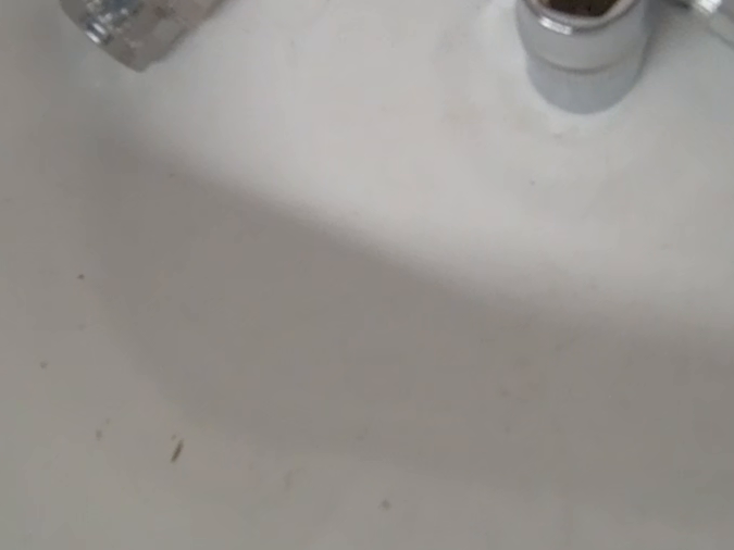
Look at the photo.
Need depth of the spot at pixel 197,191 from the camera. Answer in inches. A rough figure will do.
5
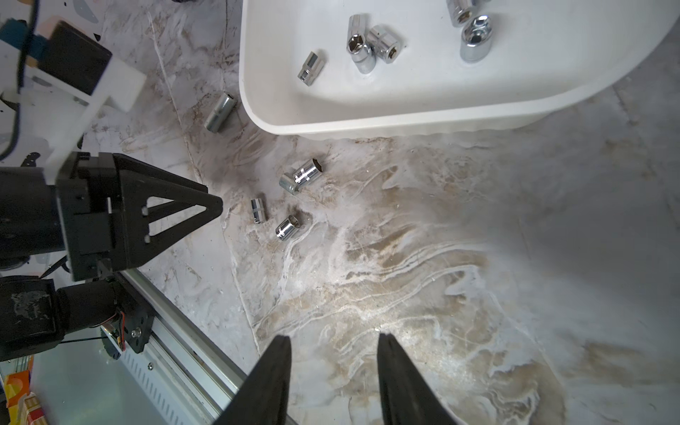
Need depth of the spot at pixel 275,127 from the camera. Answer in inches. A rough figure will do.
7
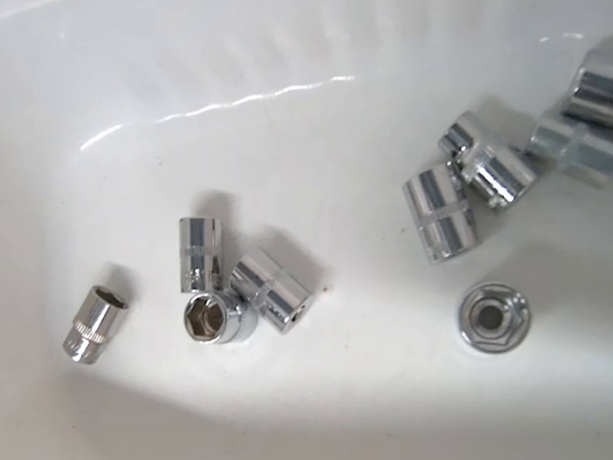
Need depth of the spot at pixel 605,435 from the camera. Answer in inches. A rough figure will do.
7
